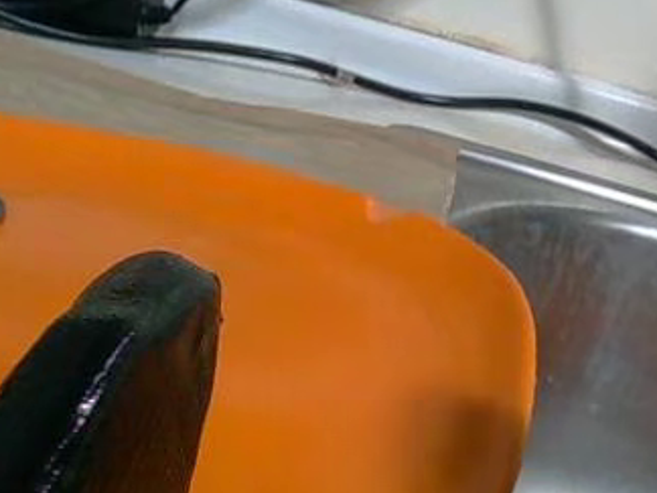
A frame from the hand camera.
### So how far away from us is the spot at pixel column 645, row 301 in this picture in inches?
15.0

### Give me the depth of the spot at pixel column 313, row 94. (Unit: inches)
16.9

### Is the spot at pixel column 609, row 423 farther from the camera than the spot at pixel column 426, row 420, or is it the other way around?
spot at pixel column 609, row 423

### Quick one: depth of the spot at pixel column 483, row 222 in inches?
13.6

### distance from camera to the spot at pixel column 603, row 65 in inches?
17.8

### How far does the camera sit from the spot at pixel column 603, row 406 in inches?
15.9

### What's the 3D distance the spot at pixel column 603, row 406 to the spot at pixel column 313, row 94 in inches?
8.7

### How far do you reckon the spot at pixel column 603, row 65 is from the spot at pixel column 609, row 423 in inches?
7.9

